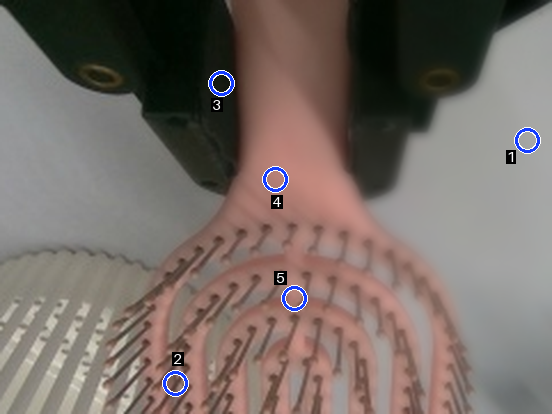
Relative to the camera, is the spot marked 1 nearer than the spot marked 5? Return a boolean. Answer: false
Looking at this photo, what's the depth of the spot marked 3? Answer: Depth: 8.0 centimetres.
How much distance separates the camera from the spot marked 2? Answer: I'd say 9.2 centimetres.
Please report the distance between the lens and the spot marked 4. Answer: I'd estimate 8.6 centimetres.
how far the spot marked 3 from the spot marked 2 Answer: Best guess: 5.3 centimetres.
